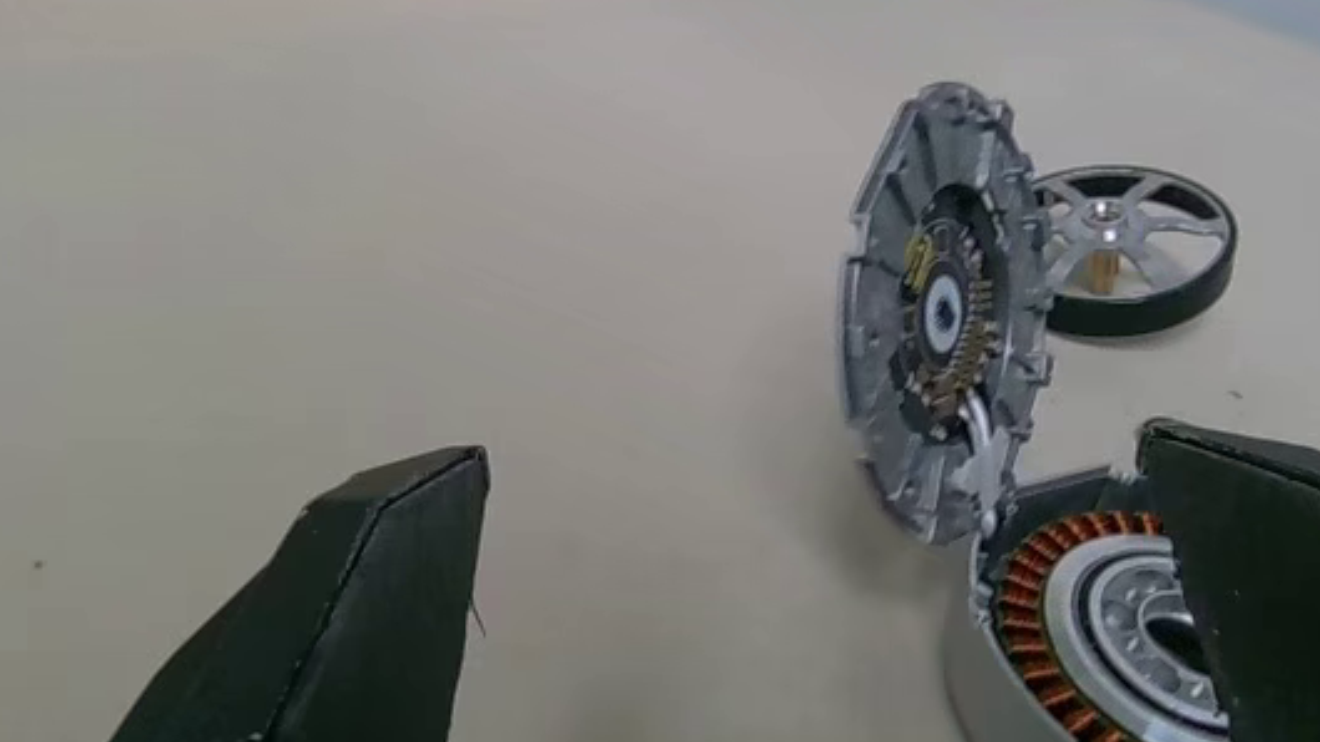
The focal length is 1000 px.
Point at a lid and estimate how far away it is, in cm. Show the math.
Position in the image: (945, 300)
Opposite edges: (945, 83), (945, 544)
Apparent span = 544 - 83 = 461 px
Actual span ~ 7.9 cm
Distance from the camera = focal length * actual span / apparent span = 1000 * 7.9 / 461 = 17.1 cm
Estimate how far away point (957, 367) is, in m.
0.19
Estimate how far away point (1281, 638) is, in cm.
7.9
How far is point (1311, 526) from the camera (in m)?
0.08
